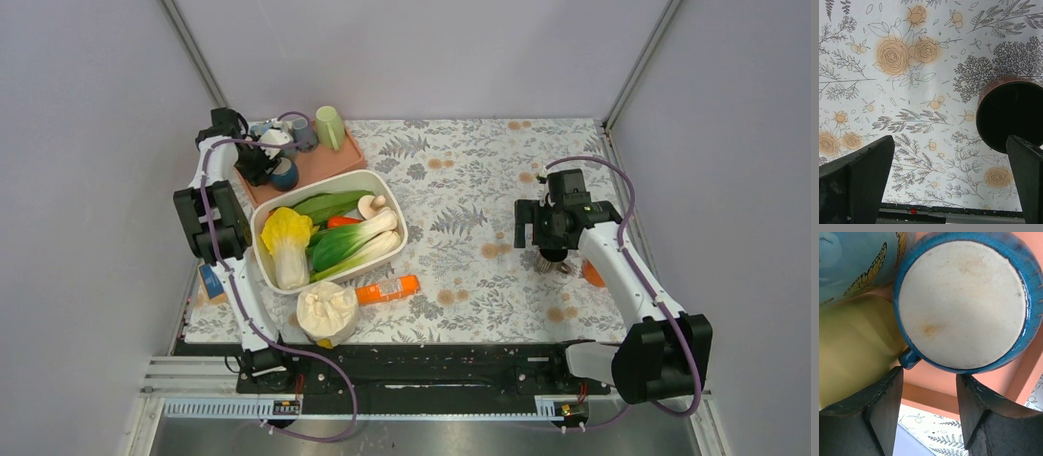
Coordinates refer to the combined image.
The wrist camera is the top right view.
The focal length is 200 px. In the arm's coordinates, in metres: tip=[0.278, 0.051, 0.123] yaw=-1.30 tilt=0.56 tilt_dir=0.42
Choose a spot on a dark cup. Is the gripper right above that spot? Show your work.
Dark cup: at (1016, 117)
Spot straight below the gripper: (959, 99)
Error right in the picture ≈ 0.067 m
Error up in the picture ≈ -0.013 m
Picture right, in the arm's axes = (cos(yaw), sin(yaw)) = (cos(-1.30), sin(-1.30)) = (0.267, -0.964)
Picture up, in the arm's axes = (-sin(yaw), cos(yaw)) = (0.964, 0.267)
Move = error right × picture right + error up × picture up = 0.067 × (0.267, -0.964) + (-0.013) × (0.964, 0.267) = (0.005, -0.068) m
Target = tip + move = (0.278, 0.051) + (0.005, -0.068) = (0.283, -0.017) m
Distance to move = √(0.005² + (-0.068)²) = 0.068 m
Lined up (within 0.02 m)? 0.068 ≥ 0.02, so no
